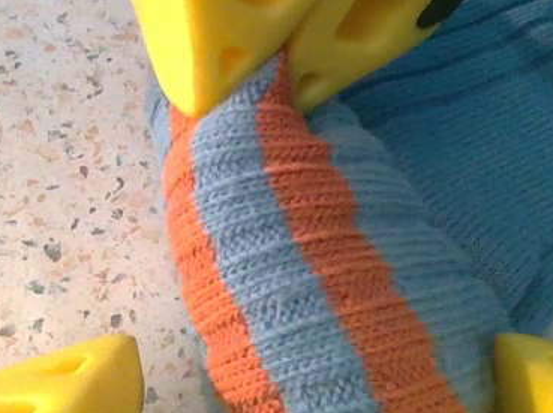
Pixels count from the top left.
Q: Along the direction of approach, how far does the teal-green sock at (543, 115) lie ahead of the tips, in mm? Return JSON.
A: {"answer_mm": 83}
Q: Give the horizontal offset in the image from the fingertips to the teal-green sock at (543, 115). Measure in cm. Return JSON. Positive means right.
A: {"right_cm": 6.5}
